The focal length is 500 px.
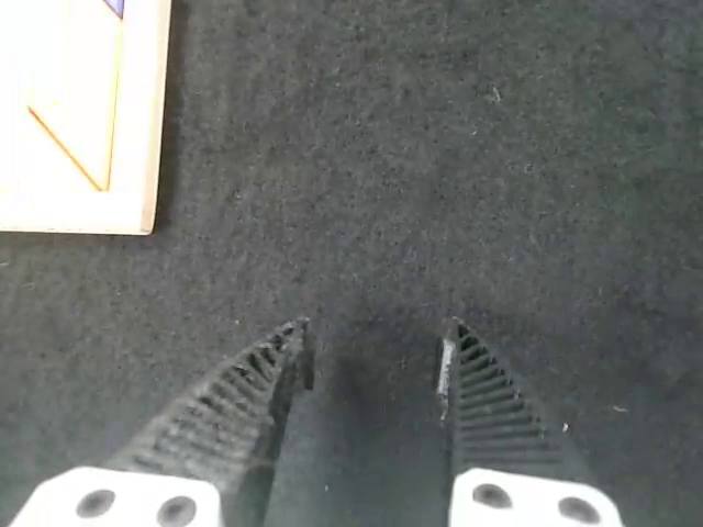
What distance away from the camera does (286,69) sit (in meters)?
0.140

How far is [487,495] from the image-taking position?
76 millimetres

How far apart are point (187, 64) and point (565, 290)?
4.75 inches

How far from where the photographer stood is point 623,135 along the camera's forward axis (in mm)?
133

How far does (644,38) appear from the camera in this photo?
0.135 metres

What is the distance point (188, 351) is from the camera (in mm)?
138

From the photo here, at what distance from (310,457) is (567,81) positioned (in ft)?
0.403

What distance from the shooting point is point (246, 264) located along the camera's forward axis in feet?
0.454

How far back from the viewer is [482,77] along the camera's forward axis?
0.449ft

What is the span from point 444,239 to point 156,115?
0.087m

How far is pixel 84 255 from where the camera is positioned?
14.1 centimetres

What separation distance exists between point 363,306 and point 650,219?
7.9 cm

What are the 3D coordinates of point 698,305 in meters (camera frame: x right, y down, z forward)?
(0.091, 0.013, 0.129)

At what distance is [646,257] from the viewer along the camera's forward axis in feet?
0.430

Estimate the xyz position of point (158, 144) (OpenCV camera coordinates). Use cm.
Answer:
(-5.2, -3.1, 14.1)

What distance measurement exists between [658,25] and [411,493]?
14.1 centimetres

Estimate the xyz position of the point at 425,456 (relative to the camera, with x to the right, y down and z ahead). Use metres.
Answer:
(0.021, 0.053, 0.133)

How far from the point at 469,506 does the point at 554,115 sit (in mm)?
104
